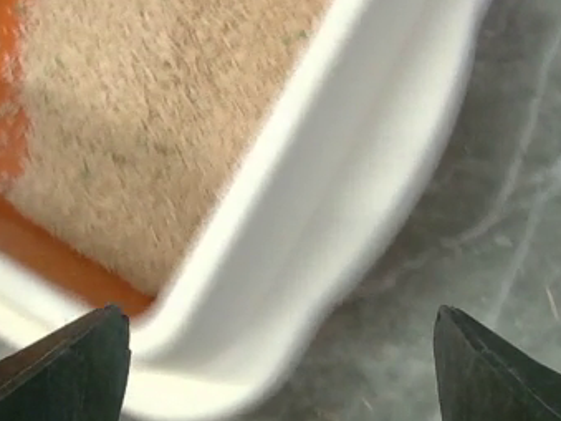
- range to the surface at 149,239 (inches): 15.3
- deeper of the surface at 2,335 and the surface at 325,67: surface at 2,335
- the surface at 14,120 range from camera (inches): 16.7
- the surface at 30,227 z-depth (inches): 15.5
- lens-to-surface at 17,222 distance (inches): 15.5
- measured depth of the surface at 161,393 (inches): 10.3
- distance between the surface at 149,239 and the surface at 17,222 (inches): 3.2
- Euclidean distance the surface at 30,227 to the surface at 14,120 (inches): 3.0
